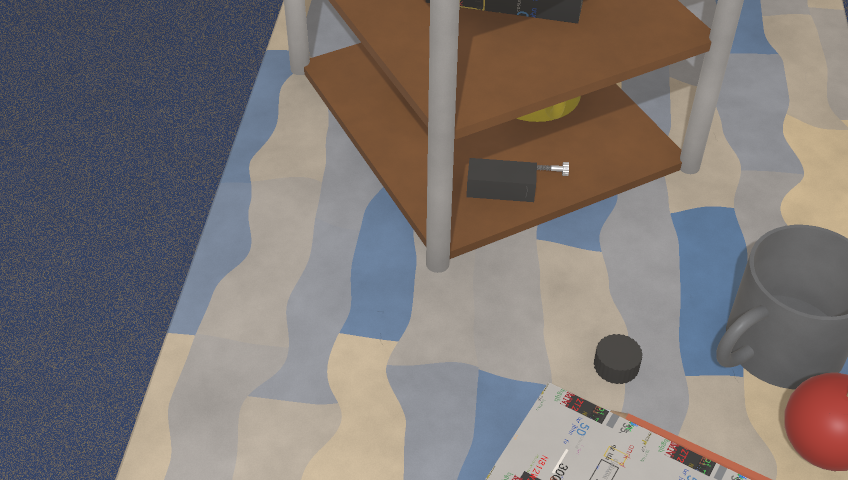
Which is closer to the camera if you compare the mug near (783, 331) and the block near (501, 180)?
mug

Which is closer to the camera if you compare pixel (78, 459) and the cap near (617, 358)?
cap near (617, 358)

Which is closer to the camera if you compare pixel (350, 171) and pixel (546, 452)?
pixel (546, 452)

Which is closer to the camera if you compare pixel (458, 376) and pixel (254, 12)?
pixel (458, 376)

